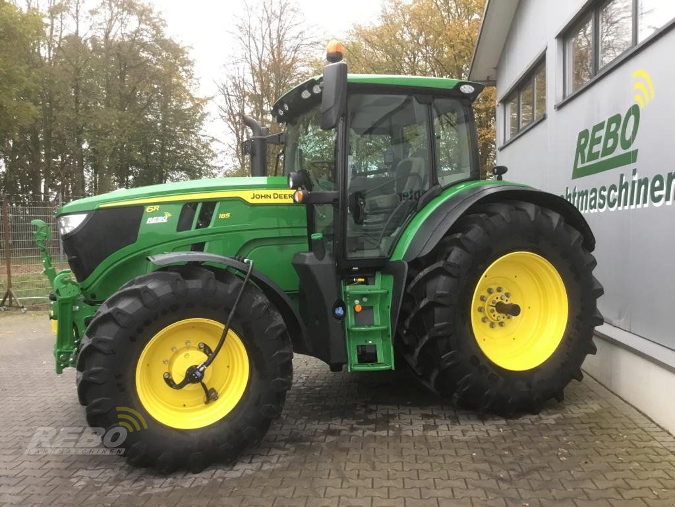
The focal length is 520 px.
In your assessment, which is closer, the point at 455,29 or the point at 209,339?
the point at 209,339

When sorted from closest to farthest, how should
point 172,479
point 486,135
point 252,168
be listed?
point 172,479 → point 252,168 → point 486,135

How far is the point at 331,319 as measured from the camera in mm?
3582

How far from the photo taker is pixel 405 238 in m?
3.80

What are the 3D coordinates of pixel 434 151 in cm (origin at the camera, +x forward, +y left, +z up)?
(399, -74, 78)

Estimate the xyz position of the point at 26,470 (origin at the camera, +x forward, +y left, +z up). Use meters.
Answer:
(3.20, 1.90, -1.32)

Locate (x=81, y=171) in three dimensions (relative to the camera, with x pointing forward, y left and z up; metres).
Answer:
(25.06, 12.25, 3.89)

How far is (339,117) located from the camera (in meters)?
3.16

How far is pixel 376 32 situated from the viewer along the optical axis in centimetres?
2233

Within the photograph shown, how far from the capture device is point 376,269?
3830 mm

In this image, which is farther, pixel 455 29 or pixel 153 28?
pixel 153 28

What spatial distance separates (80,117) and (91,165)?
7.46 ft

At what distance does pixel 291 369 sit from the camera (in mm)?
3293

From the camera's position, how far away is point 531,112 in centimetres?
851

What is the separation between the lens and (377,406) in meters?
4.12

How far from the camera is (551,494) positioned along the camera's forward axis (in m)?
2.76

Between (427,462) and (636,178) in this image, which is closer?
(427,462)

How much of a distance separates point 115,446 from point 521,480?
2271mm

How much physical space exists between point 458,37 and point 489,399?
734 inches

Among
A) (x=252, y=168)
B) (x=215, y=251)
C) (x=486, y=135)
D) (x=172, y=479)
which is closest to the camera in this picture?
(x=172, y=479)

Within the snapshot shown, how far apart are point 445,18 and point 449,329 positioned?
20229mm

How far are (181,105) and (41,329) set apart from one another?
2040 cm

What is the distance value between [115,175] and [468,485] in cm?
2597
